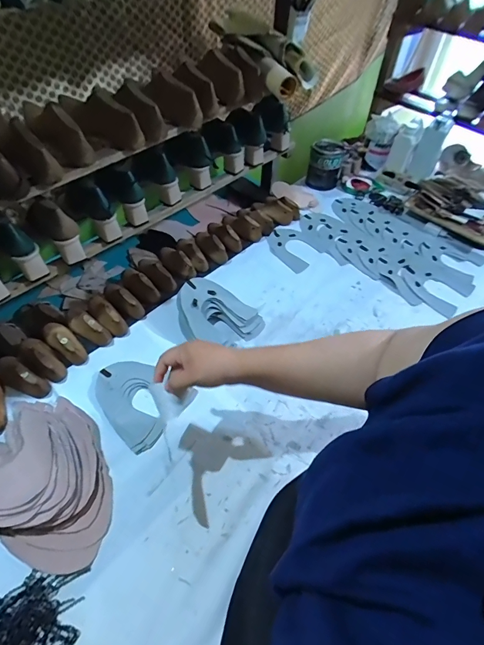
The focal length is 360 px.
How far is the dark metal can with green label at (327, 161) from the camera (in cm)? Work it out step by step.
Edges: (331, 139), (323, 190)
Physical span: about 16.9 cm
Span in pixels = sqrt((331 - 323)^2 + (190 - 139)^2) = 52 px
Depth = focal length * physical span / span in pixels = 360 * 16.9 / 52 = 117.0 cm
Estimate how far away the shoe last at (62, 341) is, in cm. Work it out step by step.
Edges: (45, 325), (85, 362)
Physical span: about 12.0 cm
Span in pixels = sqrt((85 - 45)^2 + (362 - 325)^2) = 54 px
Depth = focal length * physical span / span in pixels = 360 * 12.0 / 54 = 80.0 cm
